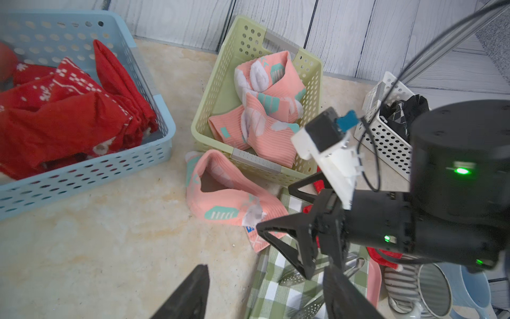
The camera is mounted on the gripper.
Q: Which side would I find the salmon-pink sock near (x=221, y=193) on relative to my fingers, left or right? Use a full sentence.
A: Relative to my fingers, the salmon-pink sock near (x=221, y=193) is on my left.
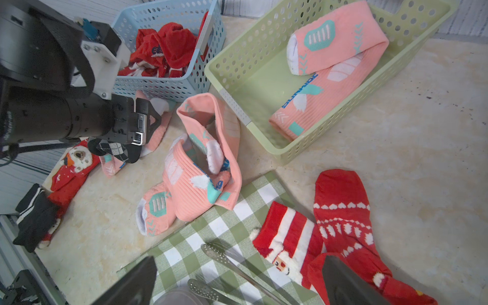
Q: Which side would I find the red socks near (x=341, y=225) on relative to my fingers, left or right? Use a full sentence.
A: Relative to my fingers, the red socks near (x=341, y=225) is on my right.
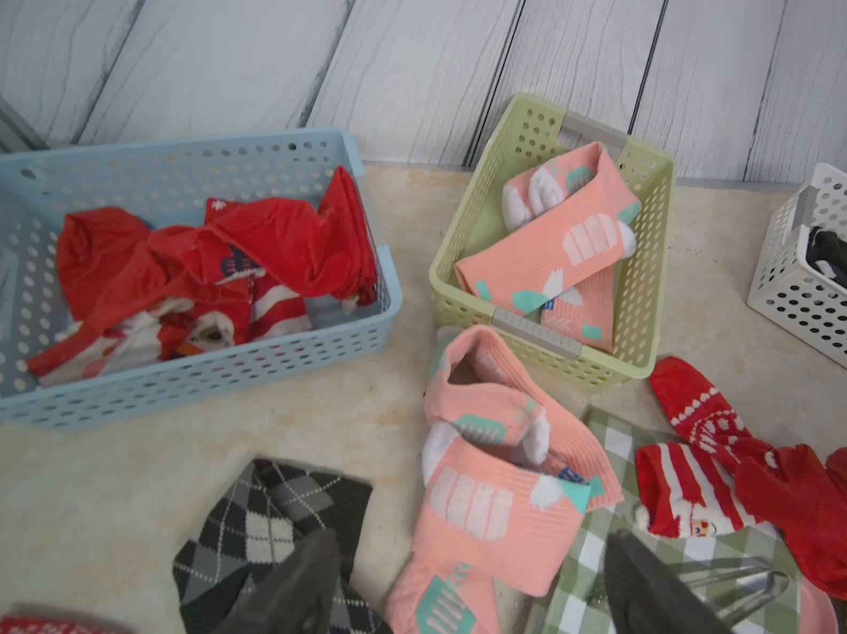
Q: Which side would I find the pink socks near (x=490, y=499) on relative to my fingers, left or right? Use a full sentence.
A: Relative to my fingers, the pink socks near (x=490, y=499) is on my right.
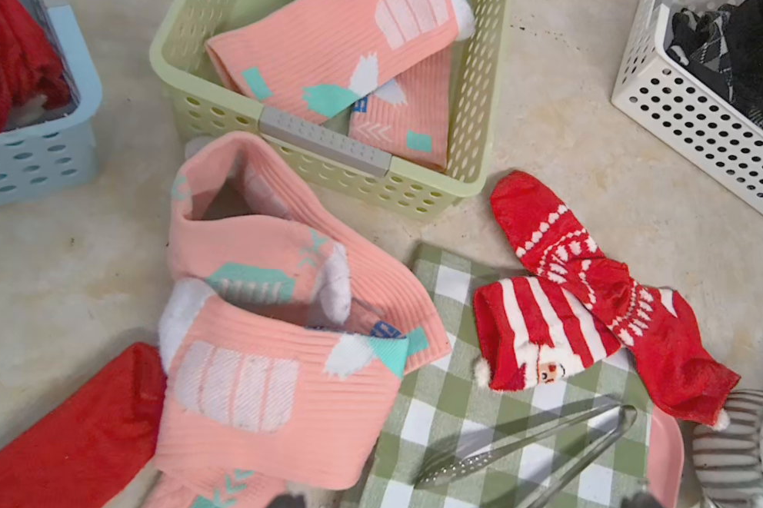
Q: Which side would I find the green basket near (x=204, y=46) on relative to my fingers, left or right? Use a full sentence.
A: Relative to my fingers, the green basket near (x=204, y=46) is on my left.
